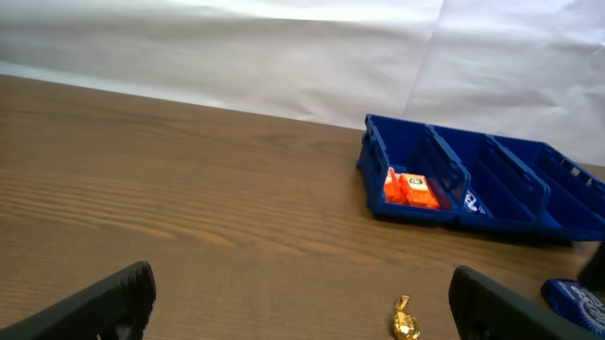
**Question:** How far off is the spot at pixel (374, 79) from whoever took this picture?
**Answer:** 22 in

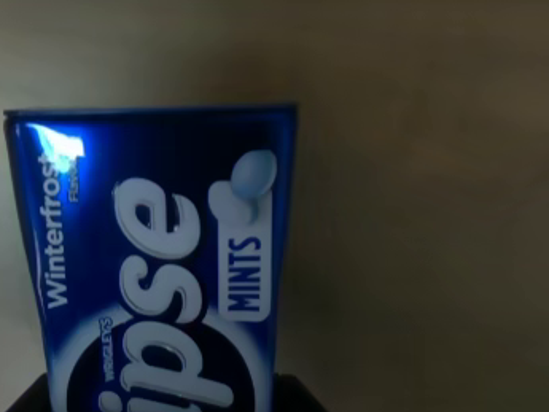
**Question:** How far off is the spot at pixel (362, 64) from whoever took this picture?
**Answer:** 7 in

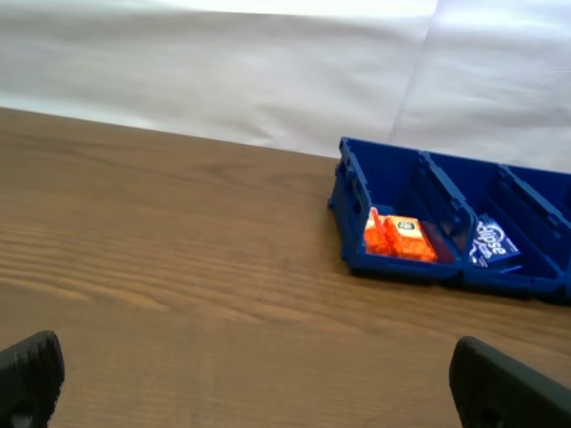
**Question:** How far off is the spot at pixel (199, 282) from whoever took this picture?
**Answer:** 14 in

